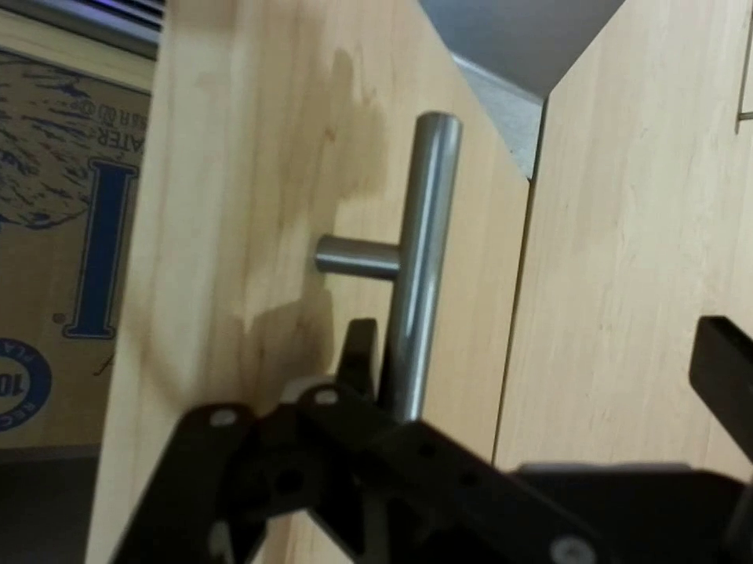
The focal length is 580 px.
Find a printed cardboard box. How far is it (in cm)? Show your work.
Location: (20, 196)
Edge pixels: (38, 62), (38, 448)
Size in the image = 448 - 62 = 386 px
Physical size ≈ 17.7 cm
Distance from the camera = focal length · physical size / size in the image = 580 · 17.7 / 386 = 26.6 cm
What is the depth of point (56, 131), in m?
0.263
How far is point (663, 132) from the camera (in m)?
0.566
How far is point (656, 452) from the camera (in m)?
0.621
